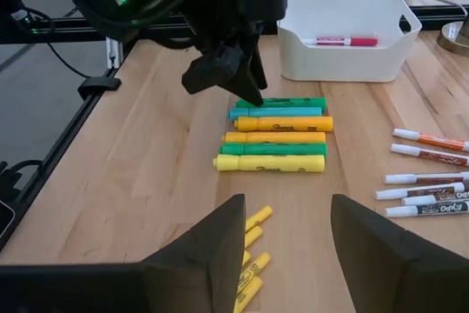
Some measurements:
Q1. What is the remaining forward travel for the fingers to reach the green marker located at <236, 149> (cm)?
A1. About 20 cm

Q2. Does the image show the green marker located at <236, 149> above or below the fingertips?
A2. Above

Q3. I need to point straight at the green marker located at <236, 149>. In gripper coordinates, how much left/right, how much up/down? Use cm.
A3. Left: 4 cm, down: 5 cm

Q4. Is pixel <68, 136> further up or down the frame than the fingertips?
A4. Up

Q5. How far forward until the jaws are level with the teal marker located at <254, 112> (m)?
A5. About 0.26 m

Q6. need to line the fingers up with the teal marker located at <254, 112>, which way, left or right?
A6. Left

